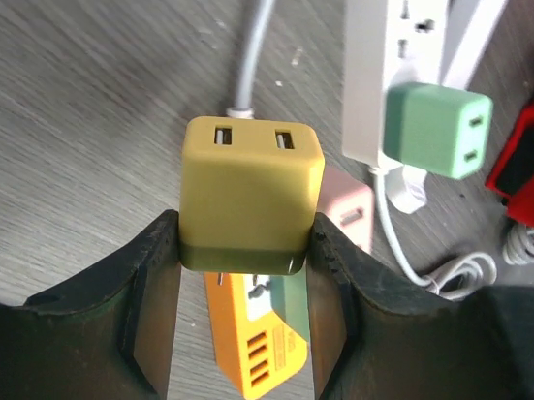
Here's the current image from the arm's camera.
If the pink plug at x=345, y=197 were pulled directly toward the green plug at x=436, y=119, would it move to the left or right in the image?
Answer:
right
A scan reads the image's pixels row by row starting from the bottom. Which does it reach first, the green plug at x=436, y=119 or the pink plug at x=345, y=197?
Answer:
the pink plug
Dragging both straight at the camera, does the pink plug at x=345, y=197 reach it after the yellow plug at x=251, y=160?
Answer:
yes
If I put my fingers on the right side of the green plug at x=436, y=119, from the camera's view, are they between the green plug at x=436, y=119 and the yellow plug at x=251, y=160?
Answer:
no
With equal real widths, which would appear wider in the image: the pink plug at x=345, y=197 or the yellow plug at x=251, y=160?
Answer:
the yellow plug
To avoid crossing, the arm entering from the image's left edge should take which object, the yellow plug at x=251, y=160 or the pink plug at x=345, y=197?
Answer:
the yellow plug
